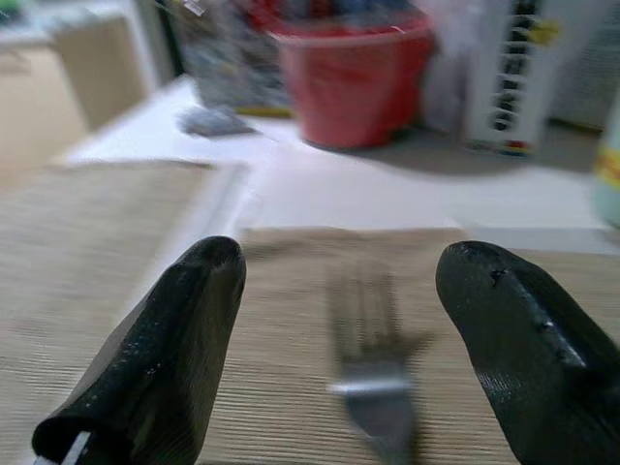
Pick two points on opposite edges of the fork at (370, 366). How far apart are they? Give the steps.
Actual size ≈ 2.5 cm
Opposite edges: (339, 372), (405, 361)
Size in pixels = √((405 - 339)² + (372 - 361)²) = 67 px
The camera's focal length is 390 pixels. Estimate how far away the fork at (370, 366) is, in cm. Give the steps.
Distance = focal length · actual size / size in pixels = 390 · 2.5 / 67 = 14.6 cm
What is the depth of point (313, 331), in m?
0.164
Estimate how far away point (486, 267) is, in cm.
8.1
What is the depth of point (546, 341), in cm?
6.3
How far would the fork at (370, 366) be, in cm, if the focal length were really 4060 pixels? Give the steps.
Distance = focal length · actual size / size in pixels = 4060 · 2.5 / 67 = 151.5 cm
